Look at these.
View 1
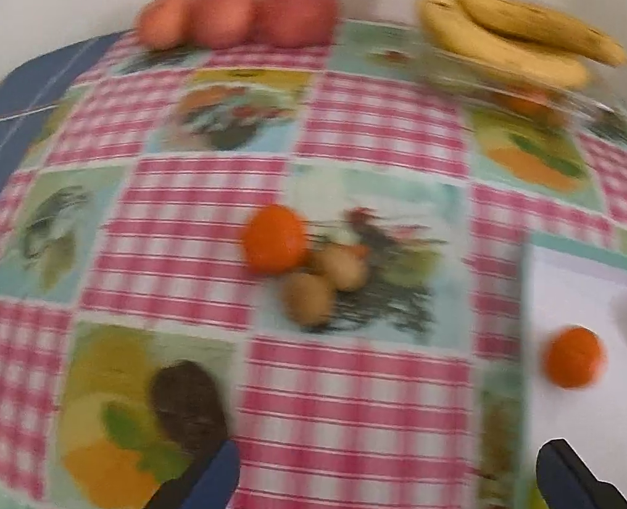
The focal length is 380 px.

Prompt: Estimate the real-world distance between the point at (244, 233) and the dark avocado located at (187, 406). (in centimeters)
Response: 9.2

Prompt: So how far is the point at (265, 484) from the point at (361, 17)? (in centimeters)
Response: 45.7

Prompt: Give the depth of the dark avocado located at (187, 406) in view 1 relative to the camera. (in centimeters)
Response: 15.5

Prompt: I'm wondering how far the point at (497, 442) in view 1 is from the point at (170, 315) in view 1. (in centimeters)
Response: 19.4

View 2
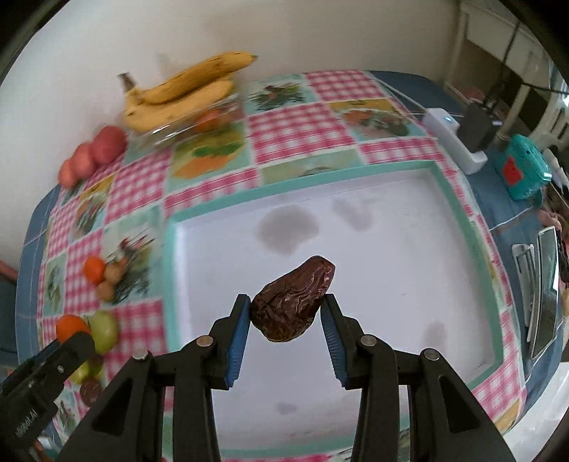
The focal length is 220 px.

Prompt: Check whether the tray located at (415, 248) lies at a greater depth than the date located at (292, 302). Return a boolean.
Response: True

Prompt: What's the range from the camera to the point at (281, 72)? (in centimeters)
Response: 32.7

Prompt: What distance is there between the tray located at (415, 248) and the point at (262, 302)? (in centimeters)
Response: 15.7

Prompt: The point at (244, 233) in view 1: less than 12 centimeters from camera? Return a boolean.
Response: False

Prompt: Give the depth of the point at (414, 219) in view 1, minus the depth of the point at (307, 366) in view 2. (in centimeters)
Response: 7.4

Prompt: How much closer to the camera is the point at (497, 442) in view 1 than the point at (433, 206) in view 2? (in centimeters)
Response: 3.3

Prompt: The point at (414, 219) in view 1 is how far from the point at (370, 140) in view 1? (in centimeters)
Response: 7.2

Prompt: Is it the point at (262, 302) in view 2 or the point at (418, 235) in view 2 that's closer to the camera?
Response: point at (262, 302) in view 2

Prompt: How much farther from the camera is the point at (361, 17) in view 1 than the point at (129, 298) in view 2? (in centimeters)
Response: 18.3

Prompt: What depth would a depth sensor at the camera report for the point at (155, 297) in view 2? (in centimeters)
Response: 19.9

